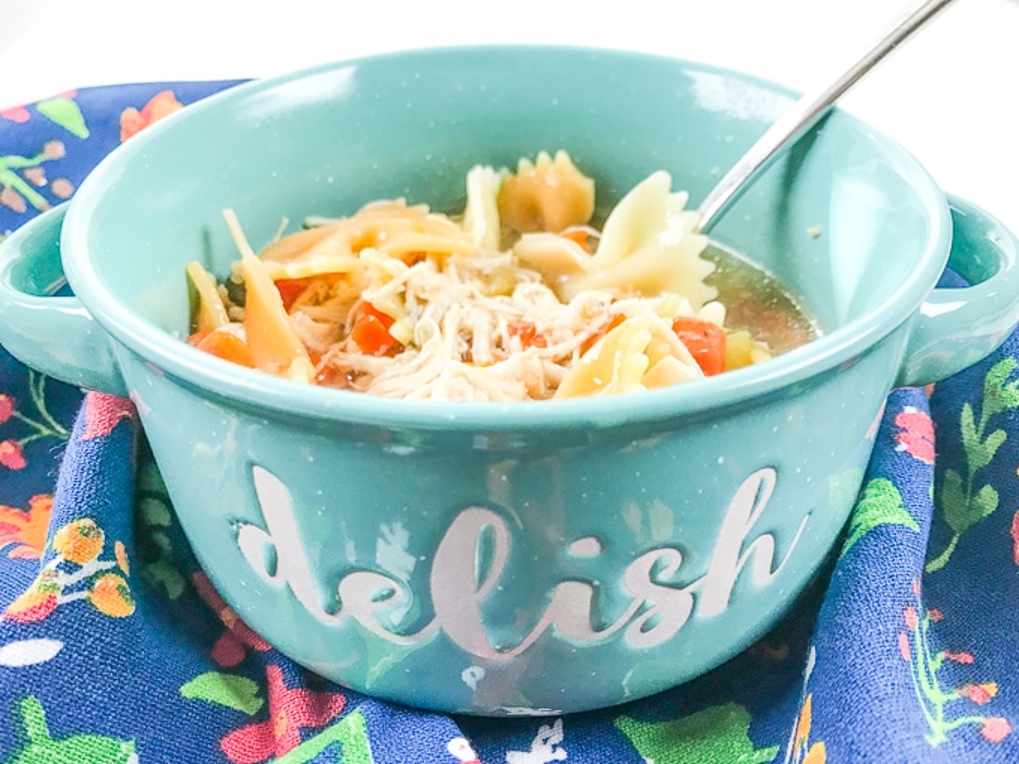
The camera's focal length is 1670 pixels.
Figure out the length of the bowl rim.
approx. 134 millimetres
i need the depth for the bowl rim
approx. 256 millimetres
